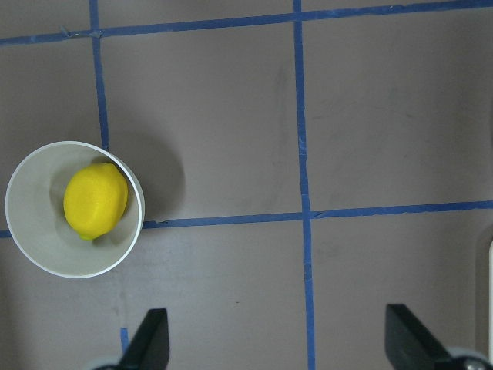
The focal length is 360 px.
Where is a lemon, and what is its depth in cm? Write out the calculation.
Location: (95, 200)
Edges: (73, 176), (118, 221)
Size in pixels = sqrt((118 - 73)^2 + (221 - 176)^2) = 64 px
Actual size: about 7.2 cm
Distance from the camera = focal length * actual size / size in pixels = 360 * 7.2 / 64 = 40.5 cm
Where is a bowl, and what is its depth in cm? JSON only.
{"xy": [46, 250], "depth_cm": 41.3}
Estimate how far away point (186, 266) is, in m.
0.466
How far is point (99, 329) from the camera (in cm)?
48.1
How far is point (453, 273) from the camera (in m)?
0.455
